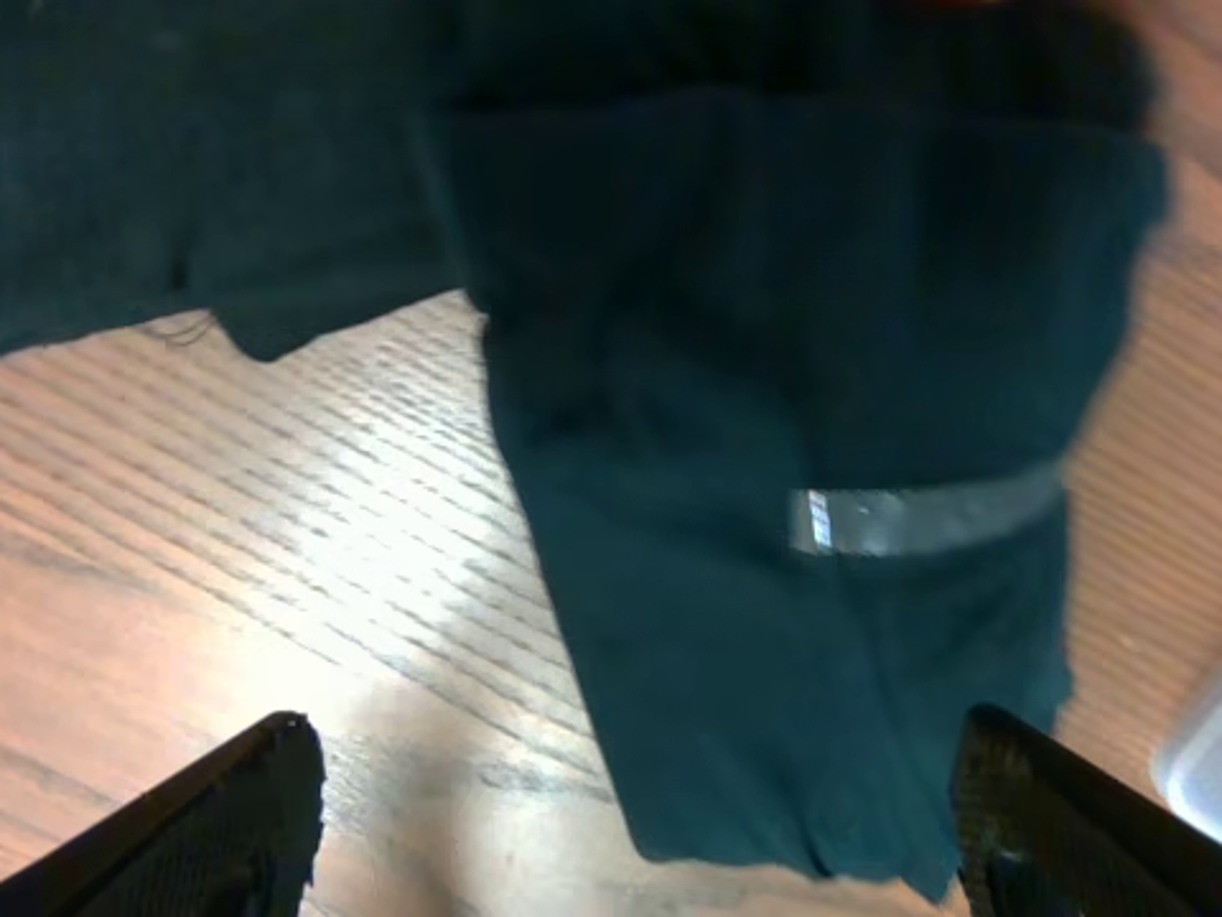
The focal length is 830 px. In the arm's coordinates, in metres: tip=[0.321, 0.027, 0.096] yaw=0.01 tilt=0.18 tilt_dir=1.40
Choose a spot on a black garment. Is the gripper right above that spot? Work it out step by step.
Black garment: at (785, 212)
Spot straight below the gripper: (603, 523)
Error right in the image ~ 0.031 m
Error up in the image ~ 0.061 m
Image right, in the arm's axes = (cos(yaw), sin(yaw)) = (cos(0.01), sin(0.01)) = (1.000, 0.010)
Image up, in the arm's axes = (-sin(yaw), cos(yaw)) = (-0.010, 1.000)
Move = error right * image right + error up * image up = 0.031 * (1.000, 0.010) + 0.061 * (-0.010, 1.000) = (0.030, 0.061) m
Goal = tip + move = (0.321, 0.027) + (0.030, 0.061) = (0.351, 0.088) m
Distance to move = sqrt(0.030**2 + 0.061**2) = 0.068 m
Lined up (within 0.02 m)? 0.068 >= 0.02, so no
